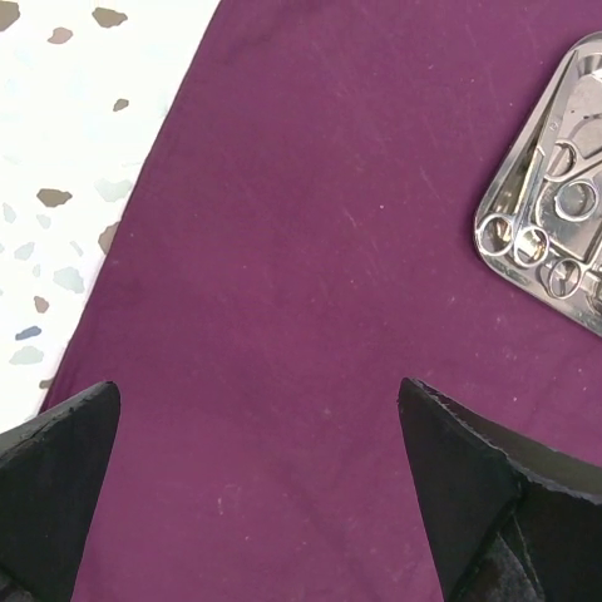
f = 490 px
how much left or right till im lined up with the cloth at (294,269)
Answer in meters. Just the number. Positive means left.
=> -0.014
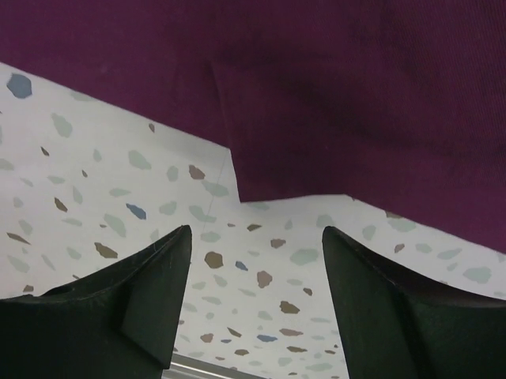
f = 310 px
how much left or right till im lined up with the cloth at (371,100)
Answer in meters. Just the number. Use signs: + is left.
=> -0.052
